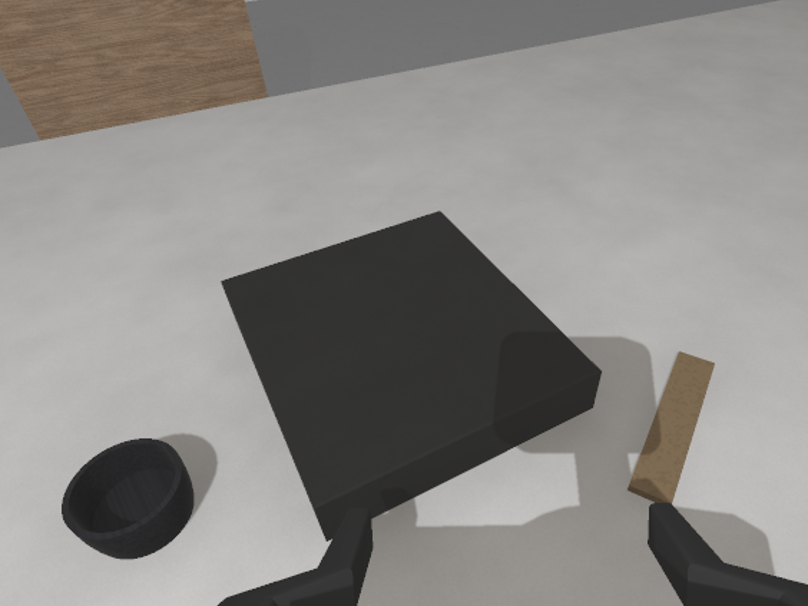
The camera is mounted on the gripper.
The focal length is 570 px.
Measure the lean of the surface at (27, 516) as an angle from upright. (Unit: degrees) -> Approximately 90 deg.
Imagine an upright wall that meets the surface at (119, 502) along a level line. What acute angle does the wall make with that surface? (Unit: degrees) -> Approximately 90 deg.
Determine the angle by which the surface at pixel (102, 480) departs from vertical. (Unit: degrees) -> Approximately 5 deg.
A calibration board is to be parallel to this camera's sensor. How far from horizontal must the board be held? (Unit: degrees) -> Approximately 49 deg.
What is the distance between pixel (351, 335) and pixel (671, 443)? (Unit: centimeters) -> Approximately 12 cm.
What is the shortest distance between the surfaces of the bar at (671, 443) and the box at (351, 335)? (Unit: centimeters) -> Approximately 2 cm.
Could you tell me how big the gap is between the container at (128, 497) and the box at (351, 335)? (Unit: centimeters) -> Approximately 3 cm.
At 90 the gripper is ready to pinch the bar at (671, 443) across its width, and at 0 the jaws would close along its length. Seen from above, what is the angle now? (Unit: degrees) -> Approximately 61 deg.
